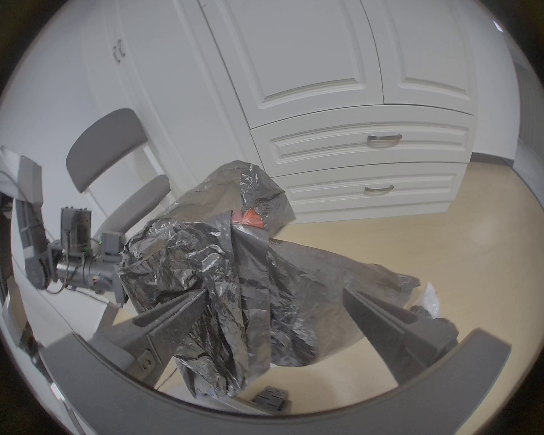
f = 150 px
Query: Estimate the distance between the camera and the spot at pixel 284,151. [inches] A rough figure will do. Digits only.
Result: 18
Query: Range to the spot at pixel 285,233? [inches] A rough figure will do. Digits only.
Result: 27
Query: Depth to the spot at pixel 374,139, please. [inches] A rough figure will do. Digits only.
Result: 13
Query: Camera-to-spot at pixel 275,158 range? [inches] A rough figure will do. Digits only.
Result: 19
